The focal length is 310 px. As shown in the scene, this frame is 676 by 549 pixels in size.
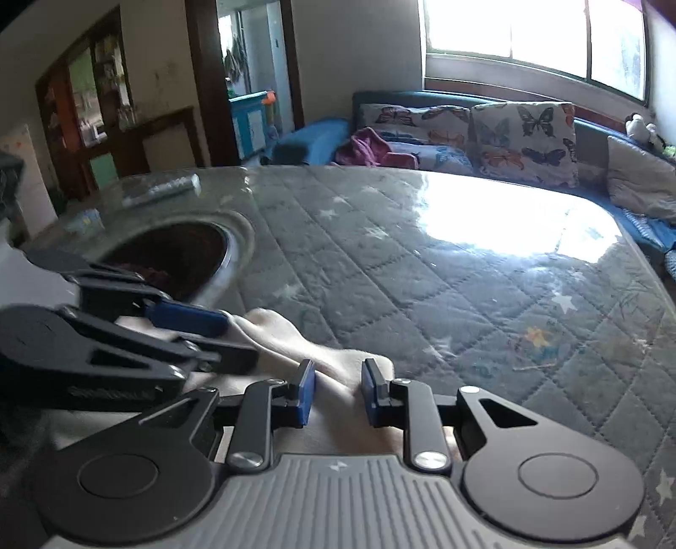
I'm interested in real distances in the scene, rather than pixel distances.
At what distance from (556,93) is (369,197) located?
8.115 feet

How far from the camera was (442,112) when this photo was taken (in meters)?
1.410

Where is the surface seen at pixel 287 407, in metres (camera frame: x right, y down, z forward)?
(-0.016, 0.036, 0.093)

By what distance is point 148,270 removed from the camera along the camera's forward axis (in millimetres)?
318

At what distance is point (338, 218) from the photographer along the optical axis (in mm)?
356

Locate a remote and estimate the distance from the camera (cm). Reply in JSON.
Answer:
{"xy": [165, 188], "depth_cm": 49.9}

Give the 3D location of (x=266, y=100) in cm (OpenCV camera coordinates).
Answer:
(-84.5, -224.6, 309.0)

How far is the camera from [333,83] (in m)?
1.649

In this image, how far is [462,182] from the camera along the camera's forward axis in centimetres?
43.2

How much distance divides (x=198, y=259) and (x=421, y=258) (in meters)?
0.237

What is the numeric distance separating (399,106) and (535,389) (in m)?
1.736

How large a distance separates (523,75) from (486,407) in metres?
2.665

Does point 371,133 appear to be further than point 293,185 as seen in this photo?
Yes

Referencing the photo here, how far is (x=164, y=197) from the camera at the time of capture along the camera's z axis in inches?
19.71

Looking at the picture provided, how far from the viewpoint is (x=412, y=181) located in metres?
0.438

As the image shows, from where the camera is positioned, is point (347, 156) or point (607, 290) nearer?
point (607, 290)

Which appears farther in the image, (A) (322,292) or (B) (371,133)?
(B) (371,133)

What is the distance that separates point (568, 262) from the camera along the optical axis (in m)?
0.263
